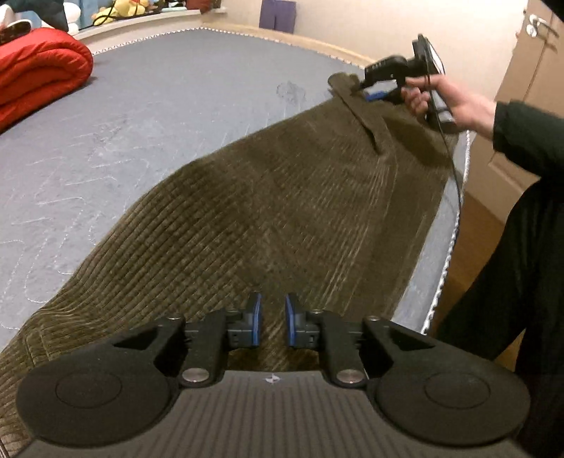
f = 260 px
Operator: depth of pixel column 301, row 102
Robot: approx. 0.480 m
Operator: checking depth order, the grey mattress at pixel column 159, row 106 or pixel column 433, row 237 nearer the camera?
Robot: pixel column 433, row 237
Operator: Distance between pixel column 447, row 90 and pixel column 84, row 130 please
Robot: approx. 0.621 m
